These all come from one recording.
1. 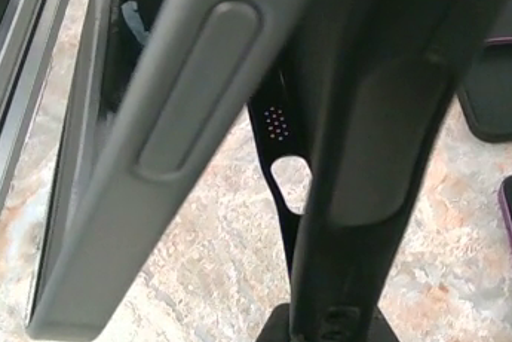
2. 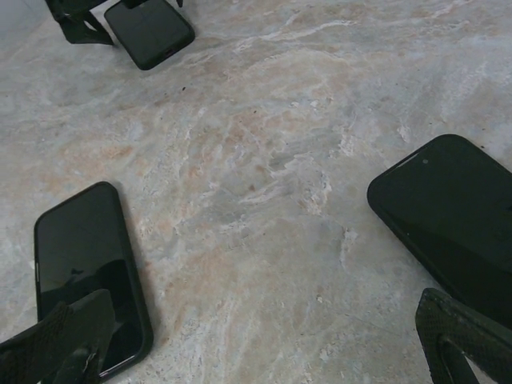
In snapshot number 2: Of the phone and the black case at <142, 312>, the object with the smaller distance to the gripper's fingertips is the black case.
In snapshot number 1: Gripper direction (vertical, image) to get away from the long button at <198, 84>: down.
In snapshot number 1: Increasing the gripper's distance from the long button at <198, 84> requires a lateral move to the right.
